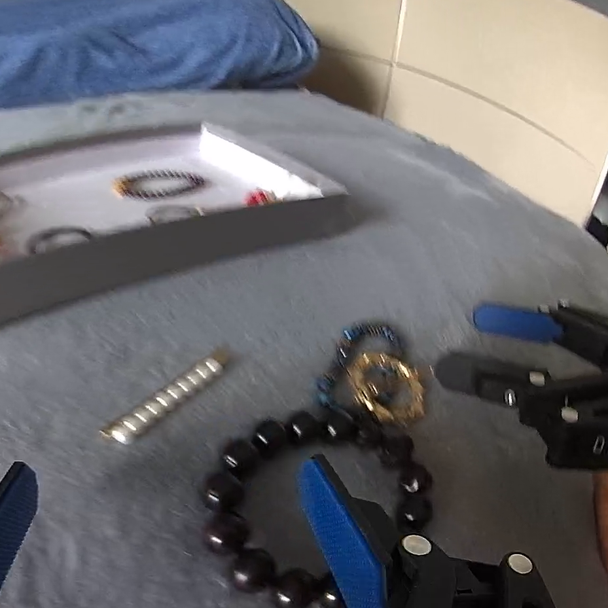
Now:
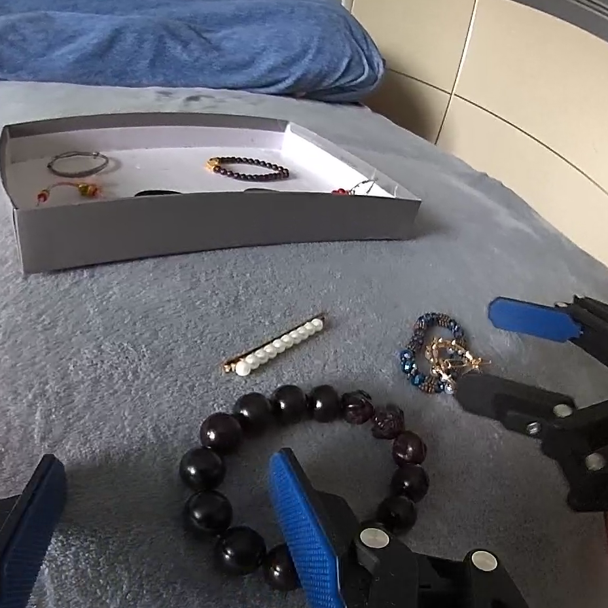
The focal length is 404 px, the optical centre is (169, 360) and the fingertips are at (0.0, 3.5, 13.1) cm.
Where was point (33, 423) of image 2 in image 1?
out of view
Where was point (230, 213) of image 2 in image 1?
[123, 251]
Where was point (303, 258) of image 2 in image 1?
[208, 283]
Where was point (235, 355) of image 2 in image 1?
[113, 419]
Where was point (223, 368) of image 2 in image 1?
[102, 436]
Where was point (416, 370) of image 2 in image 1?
[334, 402]
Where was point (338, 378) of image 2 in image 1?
[242, 424]
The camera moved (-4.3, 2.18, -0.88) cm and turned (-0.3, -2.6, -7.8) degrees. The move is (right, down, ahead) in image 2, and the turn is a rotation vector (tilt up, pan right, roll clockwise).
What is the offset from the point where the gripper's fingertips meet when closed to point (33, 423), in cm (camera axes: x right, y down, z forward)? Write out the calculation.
In image 1: out of view, so can't triangulate
Depth by eye ≈ 13.2 cm
Right of the camera ≈ -4.6 cm
Down from the camera ≈ 2.2 cm
Offset = (right, down, depth) − fingertips = (-4.6, 2.2, 13.2) − (0.0, 3.5, 13.1) = (-4.6, -1.3, 0.1) cm
Between the fingers? maybe
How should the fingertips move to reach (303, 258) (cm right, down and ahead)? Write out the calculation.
In image 1: (208, 283)
Lens distortion: too large to triangulate
Depth by eye ≈ 22.8 cm
Right of the camera ≈ 8.1 cm
Down from the camera ≈ -6.2 cm
Offset = (right, down, depth) − fingertips = (8.1, -6.2, 22.8) − (0.0, 3.5, 13.1) = (8.1, -9.7, 9.7) cm
Between the fingers? no
